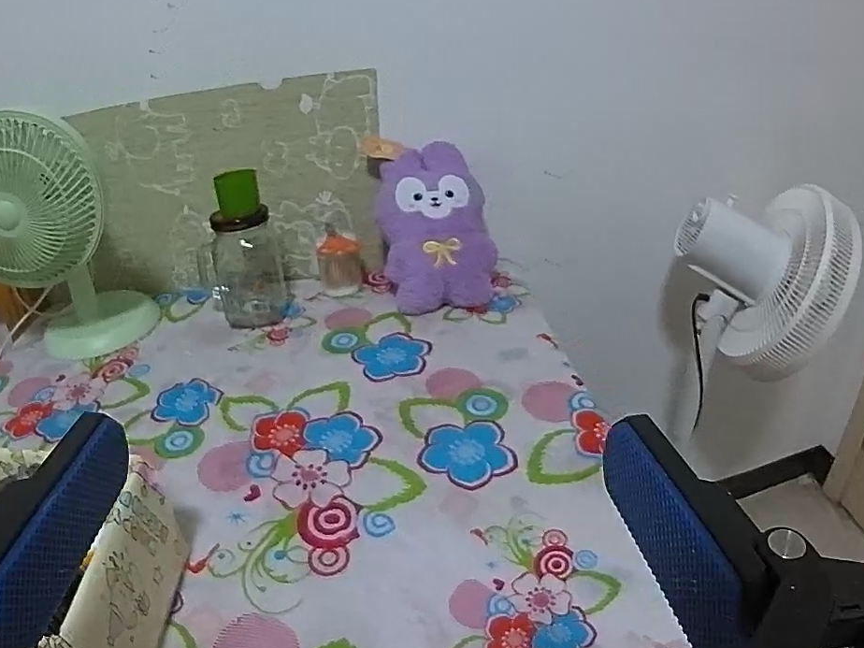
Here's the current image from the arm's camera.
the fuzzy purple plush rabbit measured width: 4.9 inches
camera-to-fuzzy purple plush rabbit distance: 27.3 inches
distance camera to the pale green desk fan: 21.2 inches
